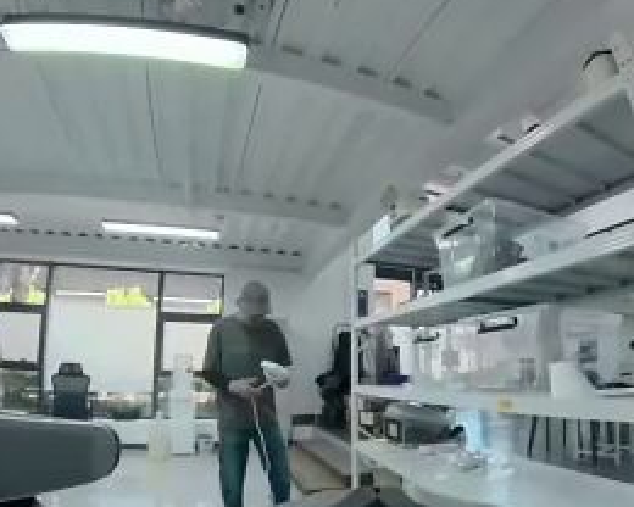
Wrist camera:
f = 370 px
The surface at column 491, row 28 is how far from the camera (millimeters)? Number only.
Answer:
1774
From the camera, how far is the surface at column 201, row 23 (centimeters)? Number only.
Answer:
188.1
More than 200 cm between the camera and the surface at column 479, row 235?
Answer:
Nope.
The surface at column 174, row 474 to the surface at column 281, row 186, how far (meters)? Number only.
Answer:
3.169
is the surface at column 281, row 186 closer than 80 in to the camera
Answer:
Nope.
